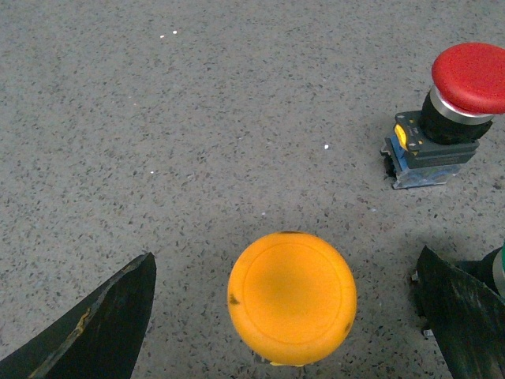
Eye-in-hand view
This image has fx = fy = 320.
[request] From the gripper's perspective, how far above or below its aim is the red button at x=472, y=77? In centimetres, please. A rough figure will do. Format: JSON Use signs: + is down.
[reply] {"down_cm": -4}
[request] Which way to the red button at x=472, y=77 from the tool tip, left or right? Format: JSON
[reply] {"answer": "right"}
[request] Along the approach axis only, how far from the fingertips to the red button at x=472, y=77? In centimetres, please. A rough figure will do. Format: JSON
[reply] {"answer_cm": 6}
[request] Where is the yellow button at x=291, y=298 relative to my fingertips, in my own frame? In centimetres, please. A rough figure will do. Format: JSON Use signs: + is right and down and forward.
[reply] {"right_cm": 0, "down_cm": 0, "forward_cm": -2}
